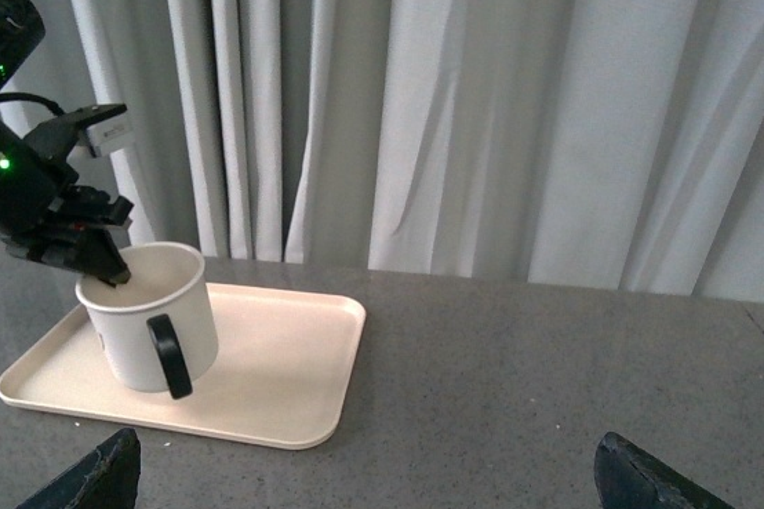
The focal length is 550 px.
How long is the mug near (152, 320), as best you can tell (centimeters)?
12.9 cm
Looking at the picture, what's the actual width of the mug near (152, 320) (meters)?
0.089 m
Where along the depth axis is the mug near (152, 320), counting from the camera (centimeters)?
39.6 cm
